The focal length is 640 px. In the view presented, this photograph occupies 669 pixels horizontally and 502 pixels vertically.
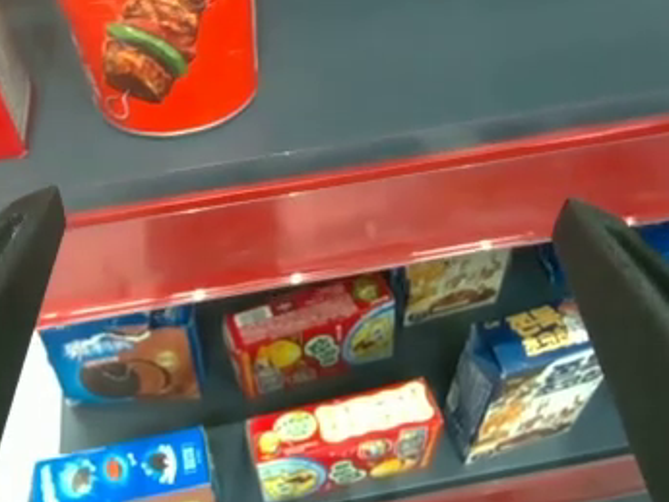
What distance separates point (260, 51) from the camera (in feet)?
0.866

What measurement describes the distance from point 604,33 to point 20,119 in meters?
0.233

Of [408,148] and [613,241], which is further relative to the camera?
[408,148]

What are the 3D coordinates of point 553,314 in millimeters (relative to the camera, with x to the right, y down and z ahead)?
(146, 43, 451)

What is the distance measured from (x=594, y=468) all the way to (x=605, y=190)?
351 mm

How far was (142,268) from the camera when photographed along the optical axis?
219 millimetres

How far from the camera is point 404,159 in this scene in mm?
229

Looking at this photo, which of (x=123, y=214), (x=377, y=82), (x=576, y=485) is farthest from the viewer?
(x=576, y=485)

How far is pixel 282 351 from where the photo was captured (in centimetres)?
52.7

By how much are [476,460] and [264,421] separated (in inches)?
6.81

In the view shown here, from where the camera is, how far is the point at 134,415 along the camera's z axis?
539 mm

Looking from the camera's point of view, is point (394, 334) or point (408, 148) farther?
point (394, 334)

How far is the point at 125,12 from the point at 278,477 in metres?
0.364

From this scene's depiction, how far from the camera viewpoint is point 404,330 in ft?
1.948

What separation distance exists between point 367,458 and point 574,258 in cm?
38.7

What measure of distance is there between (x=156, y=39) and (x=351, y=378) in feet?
1.354

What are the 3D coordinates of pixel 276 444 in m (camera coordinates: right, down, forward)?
(-0.043, 0.140, 0.457)

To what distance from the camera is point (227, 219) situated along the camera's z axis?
217 mm

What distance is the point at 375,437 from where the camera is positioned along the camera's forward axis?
18.29 inches

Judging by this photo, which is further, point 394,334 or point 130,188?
point 394,334

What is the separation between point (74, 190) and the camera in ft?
0.693

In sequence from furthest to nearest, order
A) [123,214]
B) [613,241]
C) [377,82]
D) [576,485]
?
1. [576,485]
2. [377,82]
3. [123,214]
4. [613,241]

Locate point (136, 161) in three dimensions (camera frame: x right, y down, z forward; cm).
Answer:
(-7.1, -3.2, 21.9)
